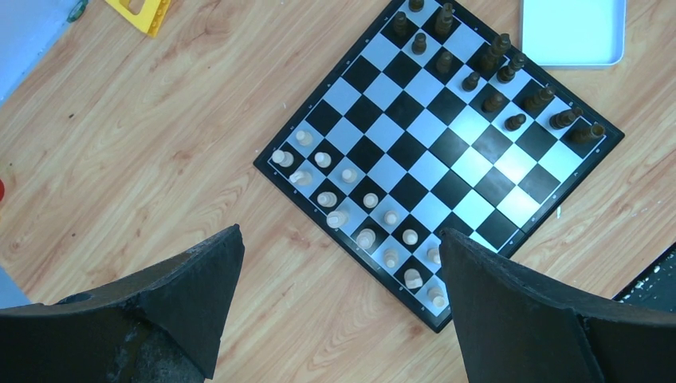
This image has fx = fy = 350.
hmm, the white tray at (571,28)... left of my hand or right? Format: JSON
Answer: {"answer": "right"}
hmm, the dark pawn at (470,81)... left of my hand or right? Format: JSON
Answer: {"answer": "right"}
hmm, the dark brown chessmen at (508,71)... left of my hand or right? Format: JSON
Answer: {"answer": "right"}
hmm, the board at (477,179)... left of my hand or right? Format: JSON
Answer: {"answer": "right"}
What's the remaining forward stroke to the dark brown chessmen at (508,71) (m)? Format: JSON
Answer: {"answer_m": 0.237}
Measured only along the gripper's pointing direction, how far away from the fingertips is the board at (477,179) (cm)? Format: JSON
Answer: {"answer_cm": 16.3}
